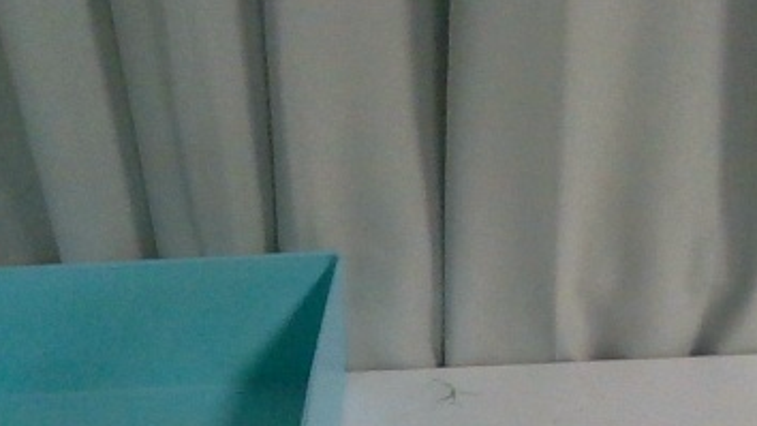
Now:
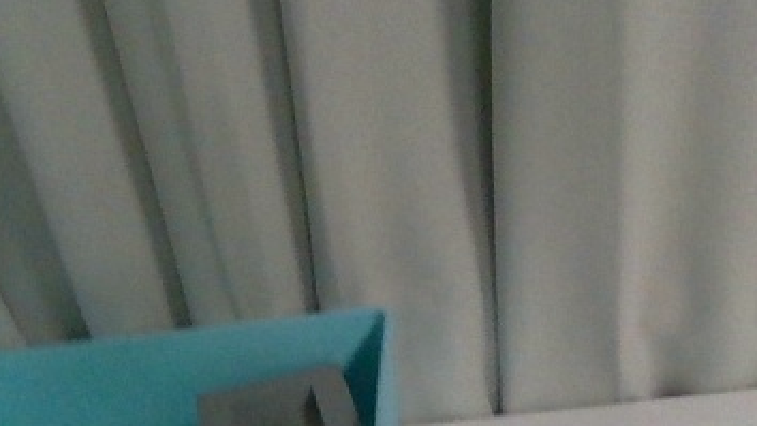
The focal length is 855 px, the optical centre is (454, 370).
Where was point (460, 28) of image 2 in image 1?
out of view
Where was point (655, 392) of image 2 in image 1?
[589, 355]
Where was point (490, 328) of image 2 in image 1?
[437, 282]
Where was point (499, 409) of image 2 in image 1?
[443, 362]
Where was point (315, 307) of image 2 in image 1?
[275, 249]
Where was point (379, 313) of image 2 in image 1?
[332, 258]
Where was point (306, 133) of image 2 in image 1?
[277, 77]
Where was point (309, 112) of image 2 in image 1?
[280, 57]
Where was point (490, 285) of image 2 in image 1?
[439, 239]
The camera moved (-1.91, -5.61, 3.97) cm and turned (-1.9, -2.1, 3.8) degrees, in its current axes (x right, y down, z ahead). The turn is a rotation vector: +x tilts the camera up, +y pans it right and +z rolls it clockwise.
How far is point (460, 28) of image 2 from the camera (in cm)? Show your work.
Match in image 1: out of view, so can't triangulate
Depth ≈ 46.0 cm
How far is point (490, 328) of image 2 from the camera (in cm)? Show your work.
Match in image 1: (437, 282)
Lens distortion: small
With the camera's turn undone = (437, 282) rotated by (1.9, 2.1, -3.8) degrees = (462, 254)
Shift in y = 254 − 328 = -74 px
Pixels from centre = 254 − 370 = -116 px
Depth = (focal length × move down − pixels from centre × move ahead) ÷ shift = (855 × (-5.61) − (-116) × 3.97) ÷ (-74) = (-4796.55 − (-460.52)) ÷ (-74) = -4336.03 ÷ (-74) = 58.6 cm
